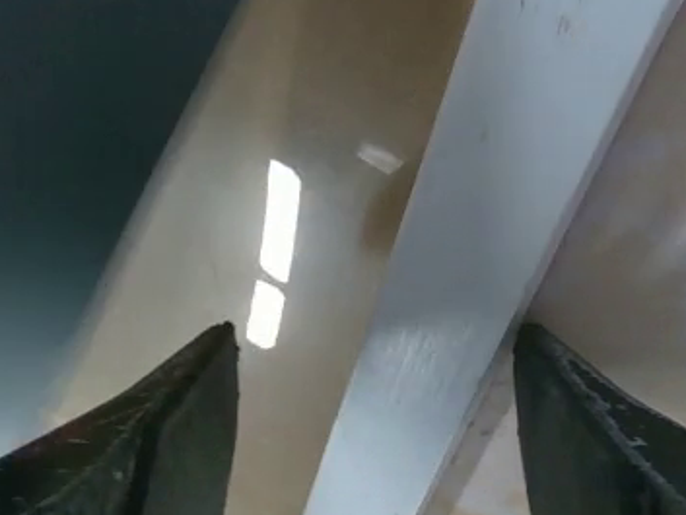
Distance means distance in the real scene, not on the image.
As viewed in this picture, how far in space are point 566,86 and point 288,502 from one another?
0.154 metres

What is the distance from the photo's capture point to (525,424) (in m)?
0.139

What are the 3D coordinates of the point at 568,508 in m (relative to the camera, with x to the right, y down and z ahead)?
(0.029, 0.032, 0.105)

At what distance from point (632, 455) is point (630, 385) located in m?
0.058

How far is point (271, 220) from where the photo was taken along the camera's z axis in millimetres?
168

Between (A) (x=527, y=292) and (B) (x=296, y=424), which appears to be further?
(B) (x=296, y=424)

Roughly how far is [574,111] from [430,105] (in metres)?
0.037

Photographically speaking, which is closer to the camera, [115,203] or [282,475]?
[115,203]

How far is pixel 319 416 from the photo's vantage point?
0.637 ft

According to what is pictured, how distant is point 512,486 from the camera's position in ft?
0.564

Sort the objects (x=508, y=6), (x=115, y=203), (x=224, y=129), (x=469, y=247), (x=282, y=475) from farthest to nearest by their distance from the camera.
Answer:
(x=282, y=475), (x=115, y=203), (x=224, y=129), (x=469, y=247), (x=508, y=6)

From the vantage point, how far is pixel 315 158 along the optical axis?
0.500 ft

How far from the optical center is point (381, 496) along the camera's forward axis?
157 millimetres

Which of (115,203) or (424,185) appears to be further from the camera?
(115,203)

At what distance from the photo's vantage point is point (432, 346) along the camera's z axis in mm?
130

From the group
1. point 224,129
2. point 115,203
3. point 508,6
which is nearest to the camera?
point 508,6

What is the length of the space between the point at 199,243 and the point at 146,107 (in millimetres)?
32

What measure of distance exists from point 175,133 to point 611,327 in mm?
91

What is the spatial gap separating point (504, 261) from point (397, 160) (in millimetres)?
34

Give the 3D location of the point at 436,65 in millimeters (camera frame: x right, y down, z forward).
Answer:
(15, -30, 129)

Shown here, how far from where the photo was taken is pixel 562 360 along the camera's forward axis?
121mm

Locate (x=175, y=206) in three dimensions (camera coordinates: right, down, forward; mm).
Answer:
(-35, -11, 180)

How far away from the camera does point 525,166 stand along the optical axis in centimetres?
10.6
